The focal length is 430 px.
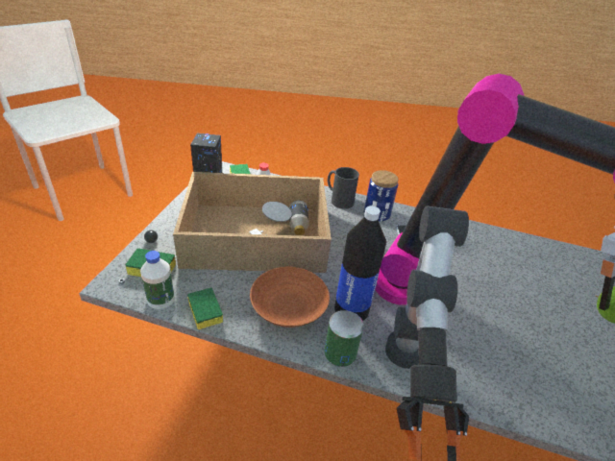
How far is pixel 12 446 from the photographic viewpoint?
1.396 m

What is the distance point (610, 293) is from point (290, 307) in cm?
68.1

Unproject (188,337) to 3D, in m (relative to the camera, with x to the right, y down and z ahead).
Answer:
(-0.485, 0.438, 1.773)

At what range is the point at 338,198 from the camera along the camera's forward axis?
1416 mm

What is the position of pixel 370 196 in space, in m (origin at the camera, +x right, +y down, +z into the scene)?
(0.197, -0.107, 1.357)

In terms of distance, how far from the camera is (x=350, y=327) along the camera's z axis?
913 millimetres

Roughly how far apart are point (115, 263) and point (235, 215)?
1.233 feet

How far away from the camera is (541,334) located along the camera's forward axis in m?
1.082

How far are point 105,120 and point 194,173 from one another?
119.7 centimetres

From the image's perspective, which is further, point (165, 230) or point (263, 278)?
point (165, 230)

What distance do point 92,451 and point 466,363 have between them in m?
1.206

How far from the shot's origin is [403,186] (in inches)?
110.63

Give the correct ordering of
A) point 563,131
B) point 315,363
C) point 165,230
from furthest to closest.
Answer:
point 165,230
point 315,363
point 563,131

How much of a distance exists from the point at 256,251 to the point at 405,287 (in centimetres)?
40.0

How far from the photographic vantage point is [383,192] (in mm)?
1322

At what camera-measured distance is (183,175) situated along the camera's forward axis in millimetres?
2713

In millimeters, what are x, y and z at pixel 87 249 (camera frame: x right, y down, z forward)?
(-1078, 92, 2130)

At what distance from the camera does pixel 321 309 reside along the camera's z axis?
1054 mm

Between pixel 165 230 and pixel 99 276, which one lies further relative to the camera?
pixel 165 230

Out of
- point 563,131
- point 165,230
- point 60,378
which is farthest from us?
point 60,378

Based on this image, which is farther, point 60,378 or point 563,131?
point 60,378

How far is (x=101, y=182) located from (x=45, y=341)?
1.147m

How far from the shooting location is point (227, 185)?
134.5 cm
